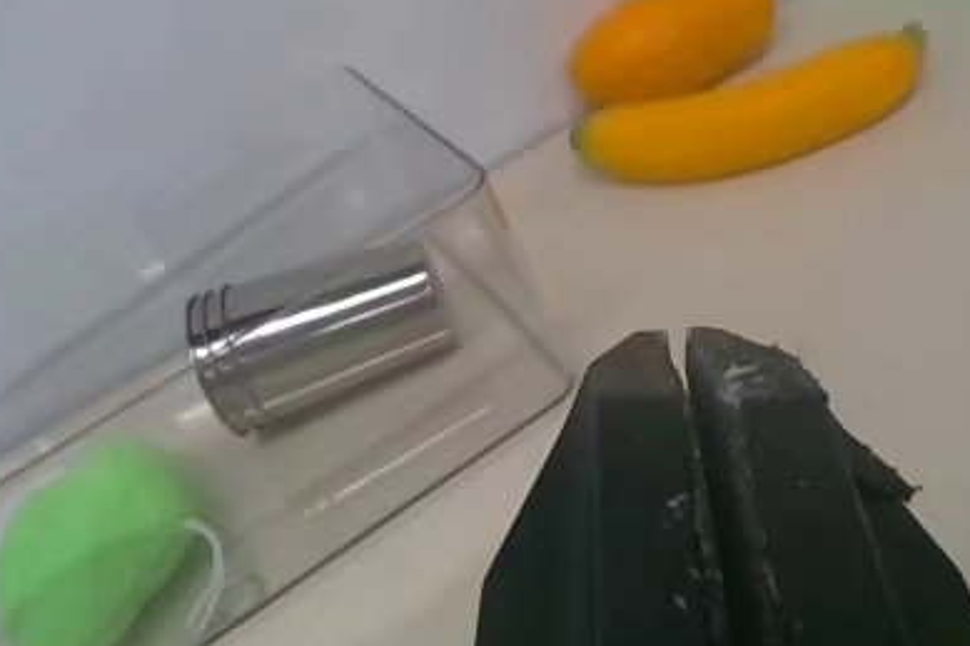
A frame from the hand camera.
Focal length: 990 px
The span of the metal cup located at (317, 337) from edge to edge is 5.0 cm.
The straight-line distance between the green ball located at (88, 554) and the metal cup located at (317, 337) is 10.5 cm.
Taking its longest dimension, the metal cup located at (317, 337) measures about 9.6 cm.
